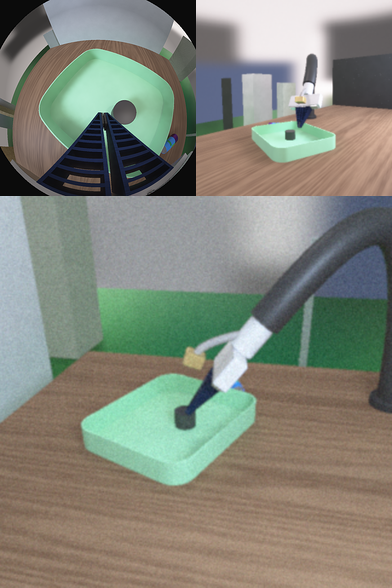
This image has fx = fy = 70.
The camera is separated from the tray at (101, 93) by one hundred sixty-four millimetres.
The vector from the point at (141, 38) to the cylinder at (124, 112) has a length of five hundred fifty-seven millimetres.
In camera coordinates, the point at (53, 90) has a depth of one hundred forty-nine millimetres.
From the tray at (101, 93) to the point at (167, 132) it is one hundred eighty-eight millimetres.
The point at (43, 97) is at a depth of one hundred twenty-nine millimetres.
